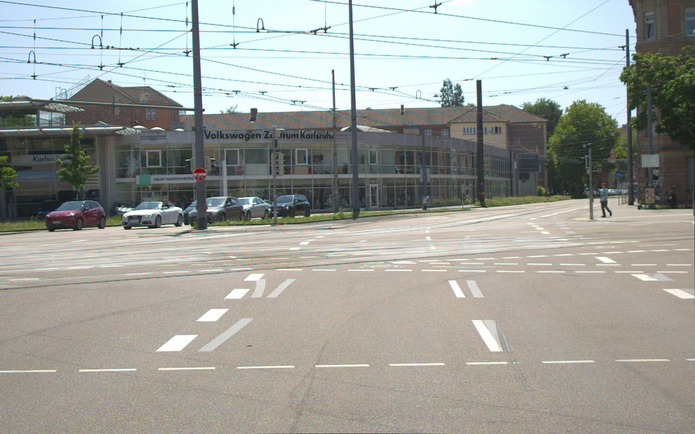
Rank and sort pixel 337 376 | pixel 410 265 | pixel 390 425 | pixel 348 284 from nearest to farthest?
1. pixel 390 425
2. pixel 337 376
3. pixel 348 284
4. pixel 410 265

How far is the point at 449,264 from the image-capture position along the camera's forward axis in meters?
24.7

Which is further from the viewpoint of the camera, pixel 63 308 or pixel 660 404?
pixel 63 308

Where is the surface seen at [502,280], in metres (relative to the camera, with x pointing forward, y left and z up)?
(21.14, -2.69, -1.15)

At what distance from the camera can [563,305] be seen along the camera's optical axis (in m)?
17.3

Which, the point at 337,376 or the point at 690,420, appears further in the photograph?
the point at 337,376

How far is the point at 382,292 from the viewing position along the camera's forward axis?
19171 millimetres

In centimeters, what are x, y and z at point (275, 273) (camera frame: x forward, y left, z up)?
(2259, 127, -111)

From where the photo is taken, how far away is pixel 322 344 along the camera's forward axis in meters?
13.0

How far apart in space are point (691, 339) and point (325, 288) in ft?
24.6

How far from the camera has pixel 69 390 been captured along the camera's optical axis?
33.2 feet

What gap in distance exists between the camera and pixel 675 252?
28.0 metres

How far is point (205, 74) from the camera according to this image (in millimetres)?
55104

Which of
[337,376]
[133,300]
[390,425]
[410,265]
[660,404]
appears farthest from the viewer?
[410,265]

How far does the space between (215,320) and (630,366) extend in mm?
5934

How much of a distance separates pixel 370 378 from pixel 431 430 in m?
2.52

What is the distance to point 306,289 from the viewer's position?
19.6 m

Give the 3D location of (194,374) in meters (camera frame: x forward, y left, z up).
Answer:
(10.90, 1.33, -1.41)

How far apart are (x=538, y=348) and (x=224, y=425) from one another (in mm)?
5141

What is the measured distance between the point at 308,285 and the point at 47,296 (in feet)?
13.6

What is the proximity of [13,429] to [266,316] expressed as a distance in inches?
306

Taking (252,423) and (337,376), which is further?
(337,376)

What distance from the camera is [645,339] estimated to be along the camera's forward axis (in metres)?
13.5
